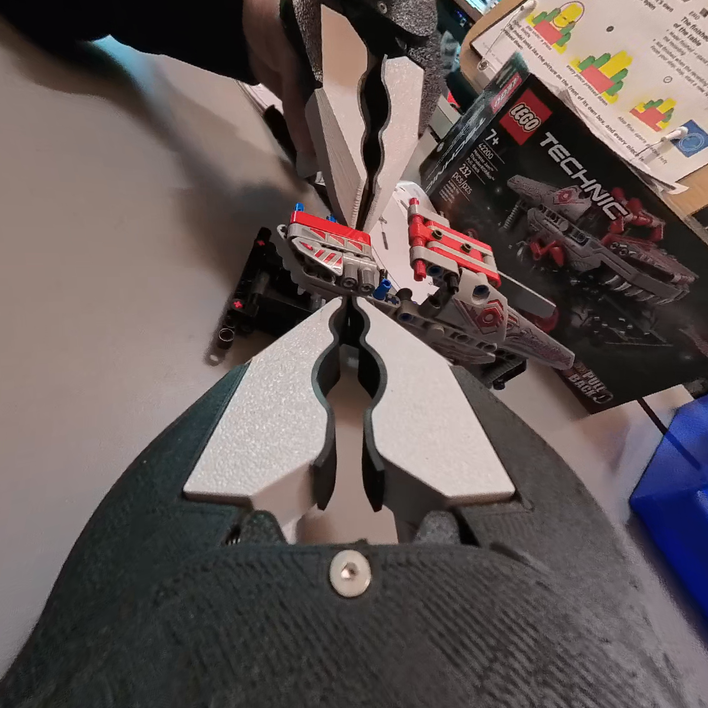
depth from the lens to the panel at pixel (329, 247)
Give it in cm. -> Around 14.8 centimetres.
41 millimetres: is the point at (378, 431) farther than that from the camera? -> yes
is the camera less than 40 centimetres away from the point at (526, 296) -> yes
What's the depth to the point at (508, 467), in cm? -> It's about 7.1 centimetres away.
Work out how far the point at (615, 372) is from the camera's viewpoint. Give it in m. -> The point at (615, 372) sits about 0.305 metres away.
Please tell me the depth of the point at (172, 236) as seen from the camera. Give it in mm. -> 191 millimetres.
